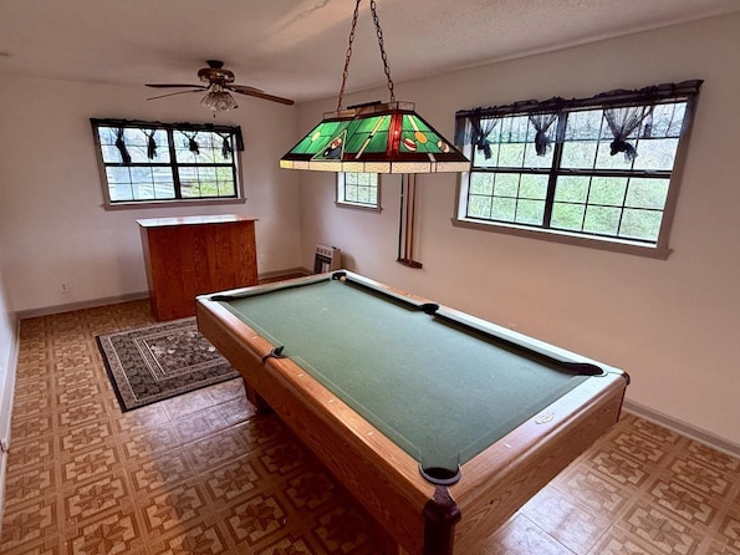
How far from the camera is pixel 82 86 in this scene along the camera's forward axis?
416cm

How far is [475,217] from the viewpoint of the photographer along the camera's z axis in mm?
3849

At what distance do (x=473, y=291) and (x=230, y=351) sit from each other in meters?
2.47

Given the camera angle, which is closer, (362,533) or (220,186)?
(362,533)

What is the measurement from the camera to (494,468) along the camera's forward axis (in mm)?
1158

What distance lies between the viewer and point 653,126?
2598 mm

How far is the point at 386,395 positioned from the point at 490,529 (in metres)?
0.57

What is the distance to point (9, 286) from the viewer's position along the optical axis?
409cm

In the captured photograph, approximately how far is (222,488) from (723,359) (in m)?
3.03

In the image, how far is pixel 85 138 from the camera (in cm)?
429

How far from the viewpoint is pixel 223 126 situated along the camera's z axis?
5146 millimetres

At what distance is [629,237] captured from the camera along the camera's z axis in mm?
2825

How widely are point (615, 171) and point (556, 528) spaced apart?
2.31 metres

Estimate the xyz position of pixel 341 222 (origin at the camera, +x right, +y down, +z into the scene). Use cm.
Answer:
(-40, -76, 543)

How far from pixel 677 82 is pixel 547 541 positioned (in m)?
2.66

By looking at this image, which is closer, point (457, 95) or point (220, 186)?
point (457, 95)

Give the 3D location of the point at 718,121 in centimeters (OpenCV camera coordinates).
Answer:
(198, -89, 232)

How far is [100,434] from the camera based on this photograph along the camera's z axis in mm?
2486

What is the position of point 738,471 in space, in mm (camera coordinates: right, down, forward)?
(2126, 1120, 2316)

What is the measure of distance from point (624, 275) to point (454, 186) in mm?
1672

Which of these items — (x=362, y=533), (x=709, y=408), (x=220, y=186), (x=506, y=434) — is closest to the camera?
(x=506, y=434)

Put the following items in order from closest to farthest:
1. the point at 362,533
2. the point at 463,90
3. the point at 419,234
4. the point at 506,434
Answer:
the point at 506,434 < the point at 362,533 < the point at 463,90 < the point at 419,234
